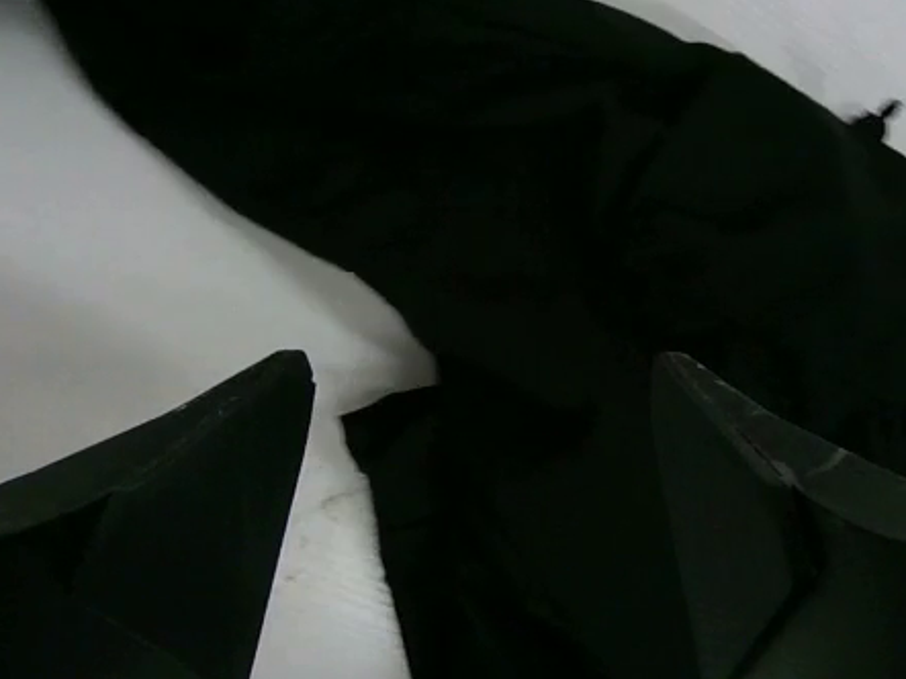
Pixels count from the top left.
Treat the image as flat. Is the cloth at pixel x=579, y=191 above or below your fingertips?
above
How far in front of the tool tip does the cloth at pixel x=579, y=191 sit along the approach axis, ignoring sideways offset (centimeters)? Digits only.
13.7
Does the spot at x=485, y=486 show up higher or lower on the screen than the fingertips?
lower
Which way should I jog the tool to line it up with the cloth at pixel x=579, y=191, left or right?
right
